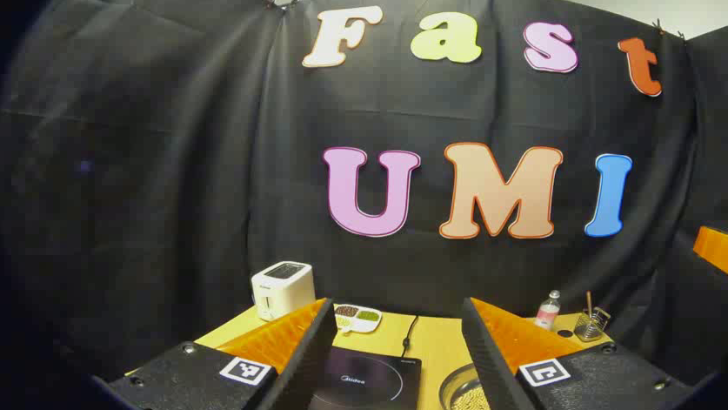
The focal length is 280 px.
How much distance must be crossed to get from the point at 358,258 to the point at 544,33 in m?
1.033

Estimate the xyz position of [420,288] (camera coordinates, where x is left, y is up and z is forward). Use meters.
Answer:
(-0.166, -0.294, 0.808)

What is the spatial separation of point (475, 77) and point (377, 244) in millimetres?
639

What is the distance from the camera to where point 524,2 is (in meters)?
0.591

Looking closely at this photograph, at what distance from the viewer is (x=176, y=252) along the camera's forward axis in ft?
2.246

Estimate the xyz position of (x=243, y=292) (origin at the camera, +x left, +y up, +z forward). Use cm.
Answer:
(44.4, -36.2, 90.1)

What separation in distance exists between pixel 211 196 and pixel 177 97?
14.17 inches

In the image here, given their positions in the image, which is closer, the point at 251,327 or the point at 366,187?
the point at 251,327

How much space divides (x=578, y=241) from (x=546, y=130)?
15.69 inches

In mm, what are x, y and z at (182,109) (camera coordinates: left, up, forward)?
(555, 297, 653)

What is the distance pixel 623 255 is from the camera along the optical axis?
0.597 m

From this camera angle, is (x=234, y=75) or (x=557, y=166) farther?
(x=234, y=75)

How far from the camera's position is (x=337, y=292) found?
0.876 meters

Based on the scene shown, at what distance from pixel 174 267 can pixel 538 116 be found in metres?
1.181

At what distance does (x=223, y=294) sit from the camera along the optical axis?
0.830 metres

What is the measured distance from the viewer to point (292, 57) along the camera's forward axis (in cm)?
85.5

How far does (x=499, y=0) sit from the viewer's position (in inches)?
24.40

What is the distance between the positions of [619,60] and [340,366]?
1.301m

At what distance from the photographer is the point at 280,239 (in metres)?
0.900

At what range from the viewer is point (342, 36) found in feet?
2.615
